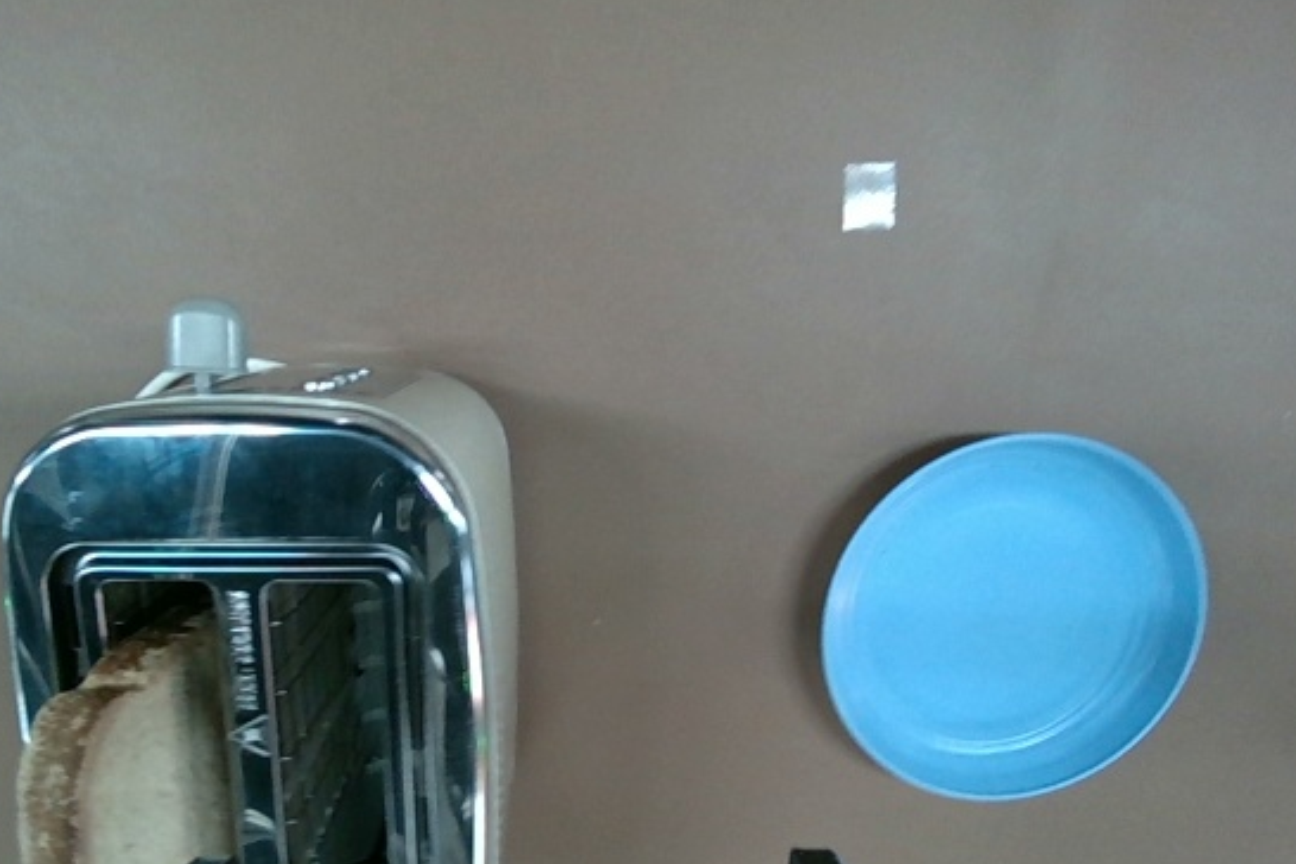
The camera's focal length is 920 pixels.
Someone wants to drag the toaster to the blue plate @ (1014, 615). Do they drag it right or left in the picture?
Right.
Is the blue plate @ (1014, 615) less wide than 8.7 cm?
Nope.
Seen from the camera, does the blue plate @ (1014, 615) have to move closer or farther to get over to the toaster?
Closer.
